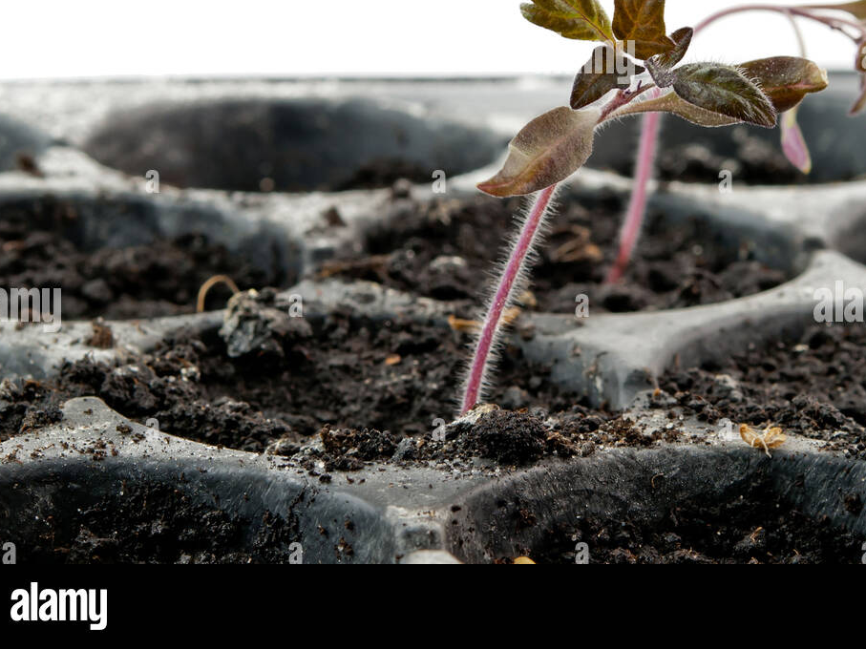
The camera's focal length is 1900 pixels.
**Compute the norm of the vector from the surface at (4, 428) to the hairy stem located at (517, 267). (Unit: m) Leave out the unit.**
0.054

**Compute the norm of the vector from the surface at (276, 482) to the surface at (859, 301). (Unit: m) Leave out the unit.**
0.078

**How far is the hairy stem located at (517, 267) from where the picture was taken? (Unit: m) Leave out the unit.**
0.175

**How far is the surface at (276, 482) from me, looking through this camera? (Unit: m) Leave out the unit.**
0.175

